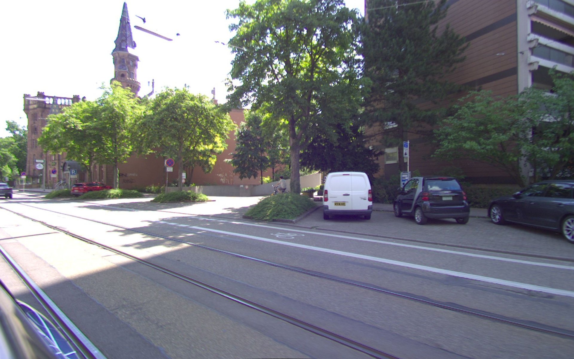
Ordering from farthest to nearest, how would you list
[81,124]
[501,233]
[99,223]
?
[81,124], [99,223], [501,233]

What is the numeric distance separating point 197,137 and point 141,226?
1458cm

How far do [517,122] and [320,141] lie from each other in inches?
384

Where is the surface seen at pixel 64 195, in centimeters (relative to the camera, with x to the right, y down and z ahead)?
(-2387, 185, 3269)

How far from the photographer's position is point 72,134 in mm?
28233

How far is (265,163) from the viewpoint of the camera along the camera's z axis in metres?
34.5

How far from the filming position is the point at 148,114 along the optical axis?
23.5 metres

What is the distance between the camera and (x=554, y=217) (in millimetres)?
7321

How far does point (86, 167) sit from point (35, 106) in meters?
57.5

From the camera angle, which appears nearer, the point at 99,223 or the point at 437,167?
the point at 99,223

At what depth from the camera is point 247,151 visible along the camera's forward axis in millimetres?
34361

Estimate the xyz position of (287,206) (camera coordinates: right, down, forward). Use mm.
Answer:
(184, 1019, 11186)

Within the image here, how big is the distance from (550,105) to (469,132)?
9.73ft

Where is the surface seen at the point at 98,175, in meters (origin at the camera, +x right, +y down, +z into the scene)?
(-25.66, -0.42, 41.55)

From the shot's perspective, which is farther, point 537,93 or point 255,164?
point 255,164

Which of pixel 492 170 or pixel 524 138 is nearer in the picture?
pixel 524 138

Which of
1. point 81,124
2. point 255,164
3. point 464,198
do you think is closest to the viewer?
point 464,198

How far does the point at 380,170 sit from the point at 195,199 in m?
12.9

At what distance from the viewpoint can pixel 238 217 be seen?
12.2 meters

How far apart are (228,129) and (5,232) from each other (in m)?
15.1

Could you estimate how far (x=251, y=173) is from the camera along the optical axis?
34182mm

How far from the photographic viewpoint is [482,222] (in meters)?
9.71

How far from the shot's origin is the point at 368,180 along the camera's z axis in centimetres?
1042
